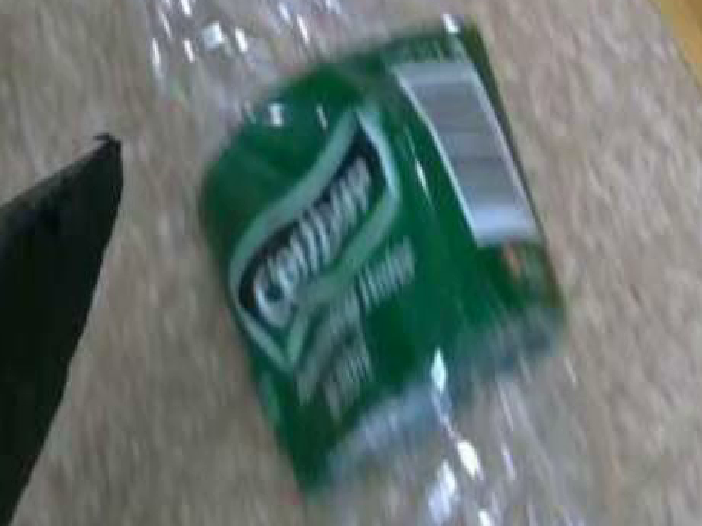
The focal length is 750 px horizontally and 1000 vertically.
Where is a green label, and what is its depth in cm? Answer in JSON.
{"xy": [368, 213], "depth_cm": 13.2}
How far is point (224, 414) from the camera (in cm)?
16.2
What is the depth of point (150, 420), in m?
0.155
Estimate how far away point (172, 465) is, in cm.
15.4
